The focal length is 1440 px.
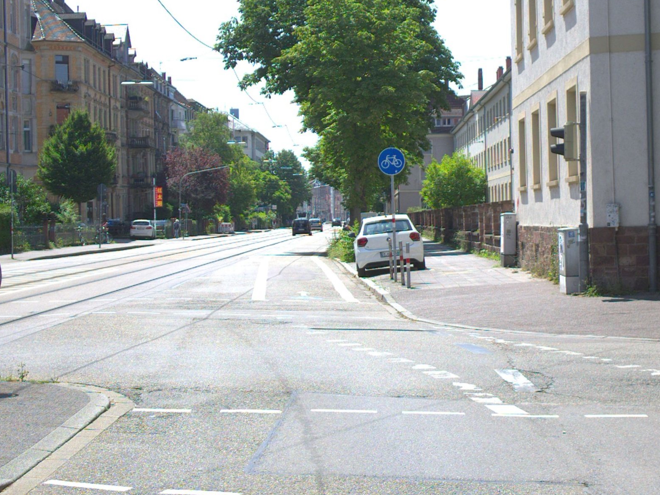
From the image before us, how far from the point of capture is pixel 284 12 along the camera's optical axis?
196 feet

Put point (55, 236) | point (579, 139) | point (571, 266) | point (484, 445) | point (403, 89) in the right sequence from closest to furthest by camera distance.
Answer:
1. point (484, 445)
2. point (579, 139)
3. point (571, 266)
4. point (403, 89)
5. point (55, 236)

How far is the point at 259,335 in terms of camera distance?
18.4 m

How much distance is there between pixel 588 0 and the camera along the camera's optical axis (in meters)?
24.3

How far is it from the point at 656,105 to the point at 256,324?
752 centimetres

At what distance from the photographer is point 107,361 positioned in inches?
586

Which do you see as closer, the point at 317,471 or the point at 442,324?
the point at 317,471

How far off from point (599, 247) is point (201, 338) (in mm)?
8117

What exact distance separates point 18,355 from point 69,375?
2517mm

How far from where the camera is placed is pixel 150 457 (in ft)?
30.7

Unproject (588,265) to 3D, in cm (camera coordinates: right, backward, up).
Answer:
(426, -2372, -30)

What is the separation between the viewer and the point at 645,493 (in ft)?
26.8

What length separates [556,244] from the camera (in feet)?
96.8

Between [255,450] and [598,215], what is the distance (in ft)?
48.7

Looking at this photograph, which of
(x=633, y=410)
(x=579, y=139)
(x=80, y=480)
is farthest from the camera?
(x=579, y=139)

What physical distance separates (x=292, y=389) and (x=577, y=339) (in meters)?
6.68

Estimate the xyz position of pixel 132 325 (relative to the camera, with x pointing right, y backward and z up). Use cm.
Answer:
(-268, -1970, -105)

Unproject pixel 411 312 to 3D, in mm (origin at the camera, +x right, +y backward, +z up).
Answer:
(1351, -23805, -1069)

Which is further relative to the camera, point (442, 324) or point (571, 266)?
point (571, 266)

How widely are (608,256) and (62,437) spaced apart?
14.8 m

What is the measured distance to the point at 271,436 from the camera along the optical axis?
10.0 meters

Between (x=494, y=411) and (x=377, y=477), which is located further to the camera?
(x=494, y=411)

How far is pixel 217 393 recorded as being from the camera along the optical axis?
1227cm
